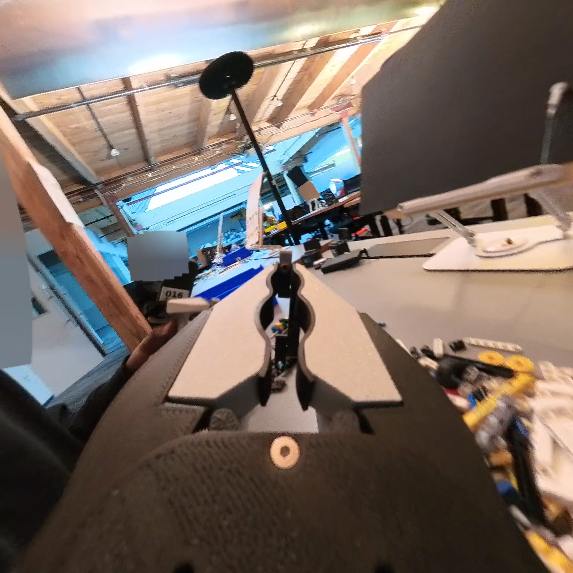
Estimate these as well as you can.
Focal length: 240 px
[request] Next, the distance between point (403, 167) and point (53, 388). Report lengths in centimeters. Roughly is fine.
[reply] 515
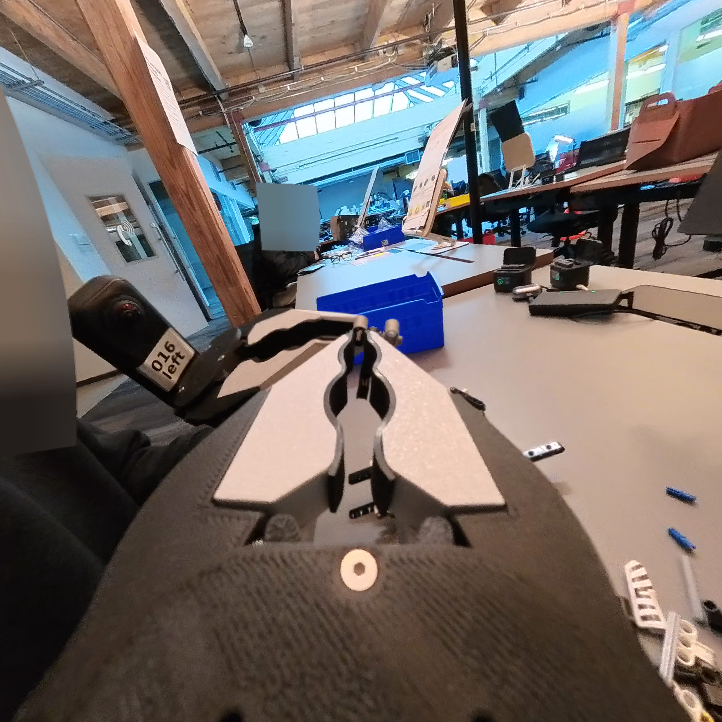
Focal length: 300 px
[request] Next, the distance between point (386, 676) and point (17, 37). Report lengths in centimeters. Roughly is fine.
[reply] 548
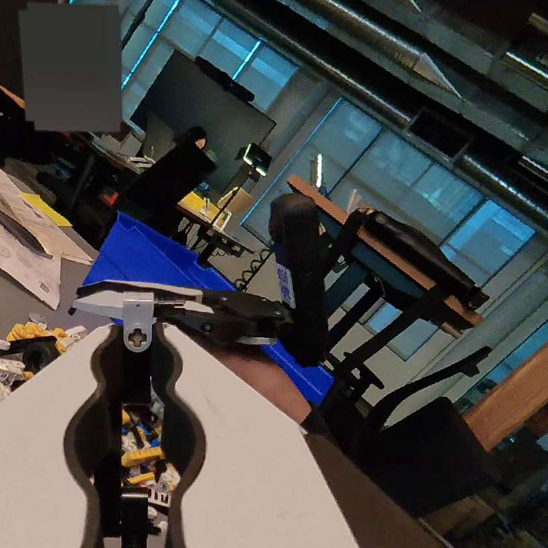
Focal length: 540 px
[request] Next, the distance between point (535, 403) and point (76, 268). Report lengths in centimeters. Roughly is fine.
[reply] 269
